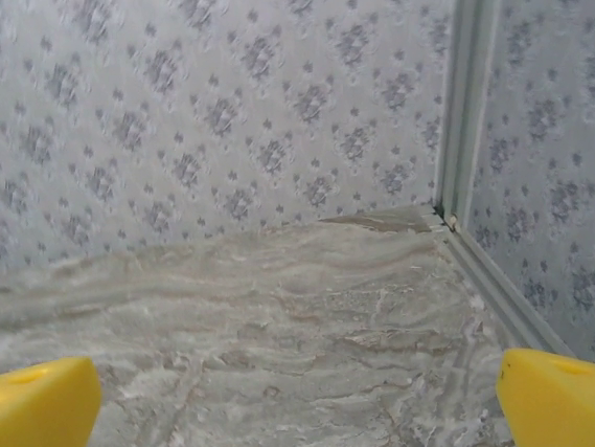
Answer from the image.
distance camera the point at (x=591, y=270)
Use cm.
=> 38.0 centimeters
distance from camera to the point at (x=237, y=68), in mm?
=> 488 millimeters
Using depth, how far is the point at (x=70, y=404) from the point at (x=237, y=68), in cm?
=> 46.3 centimeters
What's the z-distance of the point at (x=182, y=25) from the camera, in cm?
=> 45.5 centimeters
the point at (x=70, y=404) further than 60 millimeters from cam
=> Yes
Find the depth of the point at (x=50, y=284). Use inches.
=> 21.0 inches
